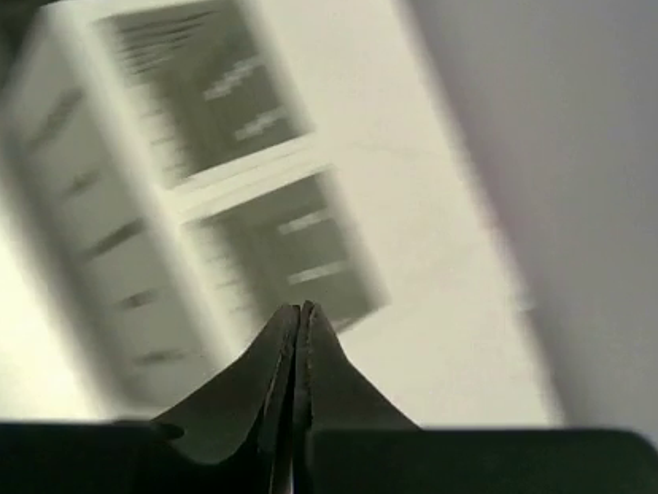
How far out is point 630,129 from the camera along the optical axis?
0.464 metres

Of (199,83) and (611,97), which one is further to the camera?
(611,97)

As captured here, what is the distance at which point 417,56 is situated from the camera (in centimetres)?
54.6

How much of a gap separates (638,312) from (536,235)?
4.17 inches

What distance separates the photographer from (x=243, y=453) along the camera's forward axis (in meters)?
0.065

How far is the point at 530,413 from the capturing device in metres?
0.543

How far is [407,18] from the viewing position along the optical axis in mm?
549

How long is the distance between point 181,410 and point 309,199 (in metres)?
0.242

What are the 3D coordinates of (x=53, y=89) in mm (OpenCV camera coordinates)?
(-130, -74, 293)

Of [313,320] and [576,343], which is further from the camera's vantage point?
[576,343]

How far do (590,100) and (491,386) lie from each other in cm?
24.3

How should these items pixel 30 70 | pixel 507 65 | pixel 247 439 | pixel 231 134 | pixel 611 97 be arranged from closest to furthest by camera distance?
pixel 247 439 < pixel 30 70 < pixel 231 134 < pixel 611 97 < pixel 507 65

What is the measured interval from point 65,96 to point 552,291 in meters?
0.445

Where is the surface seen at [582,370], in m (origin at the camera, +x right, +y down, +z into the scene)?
(0.234, 0.114, 0.571)

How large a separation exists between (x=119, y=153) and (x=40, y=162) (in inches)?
4.64

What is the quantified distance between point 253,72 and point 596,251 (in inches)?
13.61

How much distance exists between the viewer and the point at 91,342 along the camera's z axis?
0.352m

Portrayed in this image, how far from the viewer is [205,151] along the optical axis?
1.168 ft

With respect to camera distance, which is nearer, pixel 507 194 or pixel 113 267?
pixel 113 267

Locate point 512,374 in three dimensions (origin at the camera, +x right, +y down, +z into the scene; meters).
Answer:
(0.159, 0.110, 0.539)

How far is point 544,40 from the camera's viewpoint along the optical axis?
49.1cm

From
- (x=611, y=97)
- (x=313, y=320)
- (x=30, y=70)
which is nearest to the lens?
(x=313, y=320)

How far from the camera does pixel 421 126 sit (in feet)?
1.748
